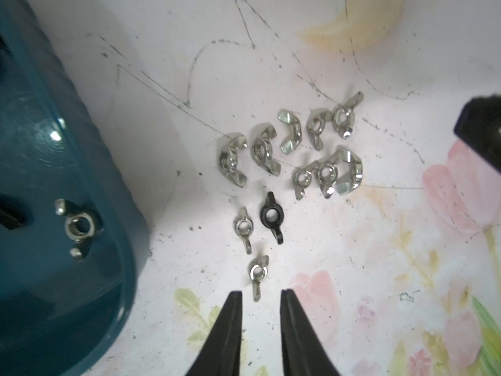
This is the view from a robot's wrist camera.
Operator: Determine if the end effector, advanced 10 centimeters along its pointing direction, would still be short of the storage box at pixel (30, 146).
Robot: nope
Operator: how much further does the gripper need to advance to be level with the small silver wing nut at pixel (258, 276)
Robot: 6.5 centimeters
Operator: Does the storage box at pixel (30, 146) sit on the left-hand side of the gripper in this picture?
Robot: yep
Operator: Tell me if the tool tip is pointed at the small silver wing nut at pixel (258, 276) with no more than 3 centimeters of miss.
Robot: nope
